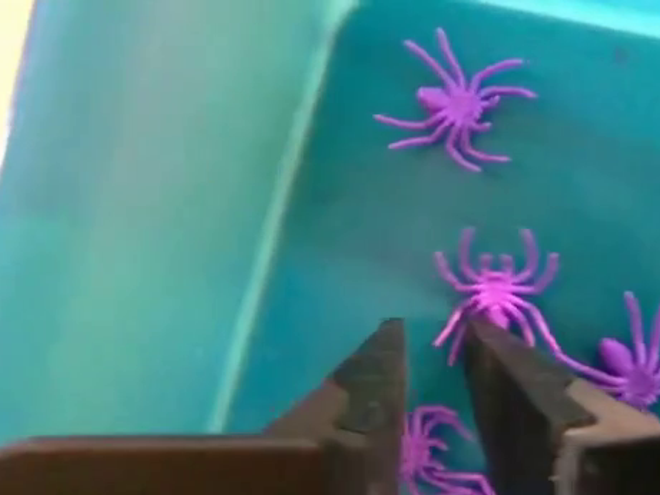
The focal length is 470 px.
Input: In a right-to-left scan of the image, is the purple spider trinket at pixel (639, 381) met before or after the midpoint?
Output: Before
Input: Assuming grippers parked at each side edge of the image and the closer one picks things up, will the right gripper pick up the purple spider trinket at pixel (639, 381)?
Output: Yes
